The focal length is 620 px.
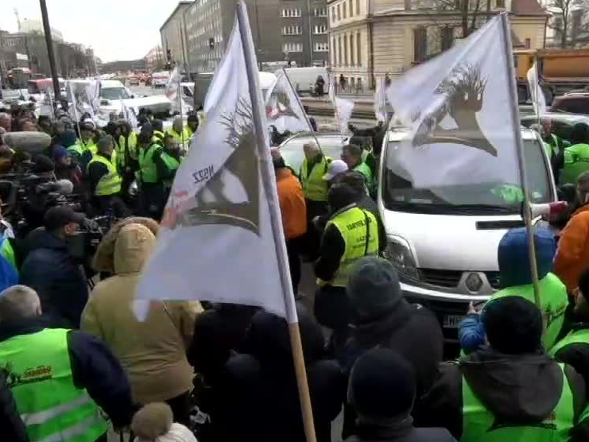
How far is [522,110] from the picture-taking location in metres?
17.1

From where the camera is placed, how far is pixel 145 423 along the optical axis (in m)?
2.53

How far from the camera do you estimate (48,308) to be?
13.7ft

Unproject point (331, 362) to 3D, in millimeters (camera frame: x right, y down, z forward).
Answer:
(165, 619, 2686)

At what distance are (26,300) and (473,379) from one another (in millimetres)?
1909

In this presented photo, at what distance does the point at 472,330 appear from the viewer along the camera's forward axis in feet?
9.59

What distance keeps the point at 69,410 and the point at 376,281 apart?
148cm

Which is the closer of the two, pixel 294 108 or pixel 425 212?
pixel 425 212

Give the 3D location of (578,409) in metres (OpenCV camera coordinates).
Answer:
(1.09, 0.72, 2.29)

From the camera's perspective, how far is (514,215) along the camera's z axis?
5670mm

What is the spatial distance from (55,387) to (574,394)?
2.13 m

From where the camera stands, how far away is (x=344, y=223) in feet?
15.1

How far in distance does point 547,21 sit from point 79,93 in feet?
159

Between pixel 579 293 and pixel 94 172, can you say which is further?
pixel 94 172

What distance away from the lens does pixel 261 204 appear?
89.3 inches

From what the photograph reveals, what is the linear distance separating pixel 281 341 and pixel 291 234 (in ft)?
13.7

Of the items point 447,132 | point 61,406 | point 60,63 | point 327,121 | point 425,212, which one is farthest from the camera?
point 60,63

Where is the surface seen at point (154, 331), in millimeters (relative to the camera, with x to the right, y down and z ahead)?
(-775, 614, 3510)

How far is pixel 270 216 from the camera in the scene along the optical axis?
2.23 m

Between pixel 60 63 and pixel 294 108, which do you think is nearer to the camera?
pixel 294 108

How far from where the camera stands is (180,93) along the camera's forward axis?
10.8 metres

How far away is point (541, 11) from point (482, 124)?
5617 cm

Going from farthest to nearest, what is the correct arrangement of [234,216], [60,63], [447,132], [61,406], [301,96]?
[60,63] → [301,96] → [447,132] → [61,406] → [234,216]
